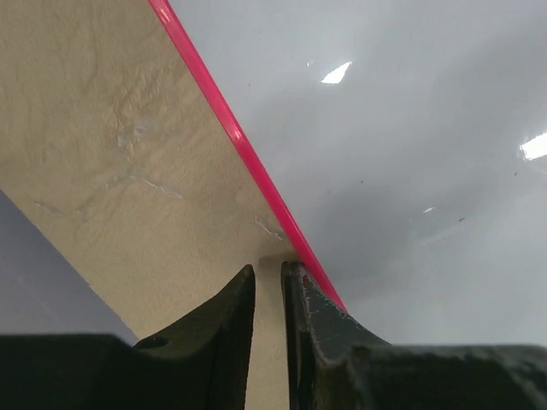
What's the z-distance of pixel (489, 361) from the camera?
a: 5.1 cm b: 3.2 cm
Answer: b
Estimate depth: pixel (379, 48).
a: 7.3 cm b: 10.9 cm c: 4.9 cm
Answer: b
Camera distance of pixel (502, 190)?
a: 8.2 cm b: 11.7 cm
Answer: b
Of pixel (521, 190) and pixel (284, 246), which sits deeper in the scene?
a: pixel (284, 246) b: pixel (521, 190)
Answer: a
